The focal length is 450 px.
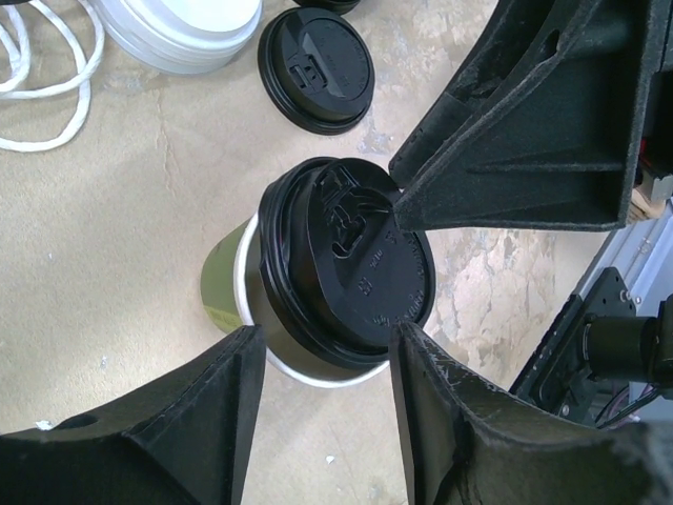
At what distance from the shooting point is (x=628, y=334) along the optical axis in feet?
1.326

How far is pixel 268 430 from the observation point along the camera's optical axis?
277mm

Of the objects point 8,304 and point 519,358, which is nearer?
point 8,304

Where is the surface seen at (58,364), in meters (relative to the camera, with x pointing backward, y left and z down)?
(-0.225, 0.137, 0.055)

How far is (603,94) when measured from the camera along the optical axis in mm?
138

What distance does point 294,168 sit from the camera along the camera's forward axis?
0.175m

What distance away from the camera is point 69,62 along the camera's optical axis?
0.242 meters

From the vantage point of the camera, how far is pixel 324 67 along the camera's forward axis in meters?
0.313

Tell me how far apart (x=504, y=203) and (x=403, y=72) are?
0.245 meters

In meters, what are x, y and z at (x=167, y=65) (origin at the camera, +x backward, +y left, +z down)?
(-0.260, 0.096, -0.106)

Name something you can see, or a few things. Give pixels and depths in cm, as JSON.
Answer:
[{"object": "spare black lid", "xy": [315, 68], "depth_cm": 31.2}]

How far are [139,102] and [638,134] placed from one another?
24.4 centimetres

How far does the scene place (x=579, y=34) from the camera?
121 mm

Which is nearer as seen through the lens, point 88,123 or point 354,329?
point 354,329

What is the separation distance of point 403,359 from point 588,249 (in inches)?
17.64

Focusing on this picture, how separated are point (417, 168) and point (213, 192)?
13.6cm

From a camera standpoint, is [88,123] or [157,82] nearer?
[88,123]

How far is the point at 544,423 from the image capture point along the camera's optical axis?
66 millimetres
